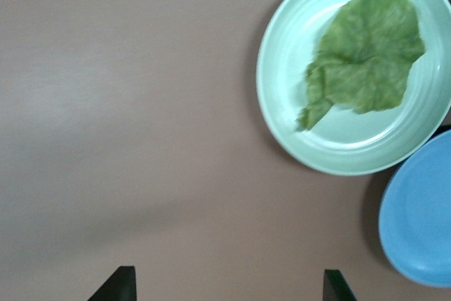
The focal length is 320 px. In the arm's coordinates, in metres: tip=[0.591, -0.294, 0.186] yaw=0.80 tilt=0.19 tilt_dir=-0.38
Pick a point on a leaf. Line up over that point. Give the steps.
Leaf: pixel (371, 46)
Where the gripper would land: (227, 176)
Error right in the image ≈ 0.142 m
Error up in the image ≈ 0.132 m
Image right, in the arm's axes = (cos(yaw), sin(yaw)) = (cos(0.80), sin(0.80)) = (0.697, 0.717)
Image up, in the arm's axes = (-sin(yaw), cos(yaw)) = (-0.717, 0.697)
Move = error right × image right + error up × image up = 0.142 × (0.697, 0.717) + 0.132 × (-0.717, 0.697) = (0.004, 0.194) m
New position = tip + move = (0.591, -0.294) + (0.004, 0.194) = (0.595, -0.100) m
Length of the move = √(0.004² + 0.194²) = 0.194 m
Already lined up (within 0.02 m)? 0.194 ≥ 0.02, so no
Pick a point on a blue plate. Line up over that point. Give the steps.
Blue plate: pixel (445, 214)
Where the gripper would land: (227, 176)
Error right in the image ≈ 0.258 m
Error up in the image ≈ -0.056 m
Image right, in the arm's axes = (cos(yaw), sin(yaw)) = (cos(0.80), sin(0.80)) = (0.697, 0.717)
Image up, in the arm's axes = (-sin(yaw), cos(yaw)) = (-0.717, 0.697)
Move = error right × image right + error up × image up = 0.258 × (0.697, 0.717) + (-0.056) × (-0.717, 0.697) = (0.220, 0.146) m
New position = tip + move = (0.591, -0.294) + (0.220, 0.146) = (0.811, -0.148) m
Length of the move = √(0.220² + 0.146²) = 0.264 m
Already lined up (within 0.02 m)? 0.264 ≥ 0.02, so no
